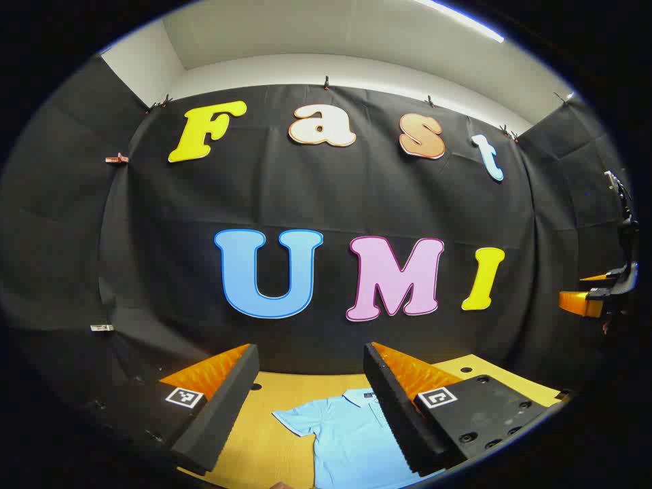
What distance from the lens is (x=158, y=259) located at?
1.966 ft

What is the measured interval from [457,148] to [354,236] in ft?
2.124

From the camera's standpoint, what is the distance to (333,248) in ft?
2.214

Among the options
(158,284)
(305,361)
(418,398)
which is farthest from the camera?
(305,361)

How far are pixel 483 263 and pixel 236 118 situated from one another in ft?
3.805

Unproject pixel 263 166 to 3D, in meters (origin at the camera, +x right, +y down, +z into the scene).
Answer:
(-0.198, -0.286, 0.643)

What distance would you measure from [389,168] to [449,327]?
74.2 centimetres

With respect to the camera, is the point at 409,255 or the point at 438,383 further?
the point at 409,255

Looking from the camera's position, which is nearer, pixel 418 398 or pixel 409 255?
pixel 418 398

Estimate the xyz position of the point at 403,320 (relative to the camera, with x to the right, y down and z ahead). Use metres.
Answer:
(0.282, 0.307, 0.715)

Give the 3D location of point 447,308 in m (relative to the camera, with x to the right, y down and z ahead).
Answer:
(0.481, 0.278, 0.734)

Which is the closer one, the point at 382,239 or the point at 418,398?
the point at 418,398

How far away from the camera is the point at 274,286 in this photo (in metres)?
0.650

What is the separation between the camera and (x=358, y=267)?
684mm

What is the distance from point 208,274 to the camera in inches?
24.56

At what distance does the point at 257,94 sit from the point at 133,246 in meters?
0.809

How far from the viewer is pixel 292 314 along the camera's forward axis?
0.658m

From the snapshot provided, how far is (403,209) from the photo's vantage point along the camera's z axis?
2.299ft

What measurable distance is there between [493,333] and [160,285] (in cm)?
148.5

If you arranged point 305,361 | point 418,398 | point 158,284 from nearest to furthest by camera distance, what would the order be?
point 418,398 → point 158,284 → point 305,361

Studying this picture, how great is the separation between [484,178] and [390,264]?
64.1cm

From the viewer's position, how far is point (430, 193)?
0.712 meters

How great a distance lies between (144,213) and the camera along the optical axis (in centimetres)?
58.3
